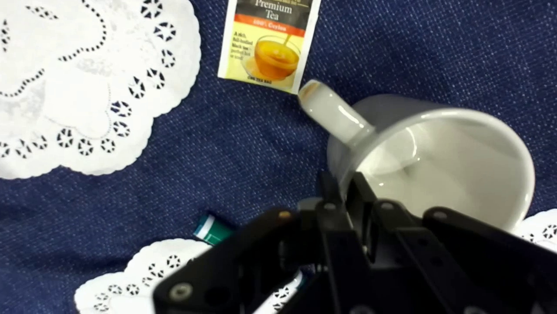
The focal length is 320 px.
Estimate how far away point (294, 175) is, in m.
0.25
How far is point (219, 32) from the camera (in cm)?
21.2
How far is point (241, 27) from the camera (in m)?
0.21
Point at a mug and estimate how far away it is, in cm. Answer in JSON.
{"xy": [437, 155], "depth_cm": 20.1}
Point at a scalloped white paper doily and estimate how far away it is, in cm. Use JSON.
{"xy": [101, 56], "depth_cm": 21.5}
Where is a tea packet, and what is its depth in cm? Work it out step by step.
Pixel: (270, 25)
Edge pixels: (224, 30), (309, 47)
Span in pixels = √((309 − 224)² + (47 − 30)²) = 87 px
Actual span ≈ 5.8 cm
Distance from the camera = focal length × actual span ÷ span in pixels = 320 × 5.8 ÷ 87 = 21.3 cm
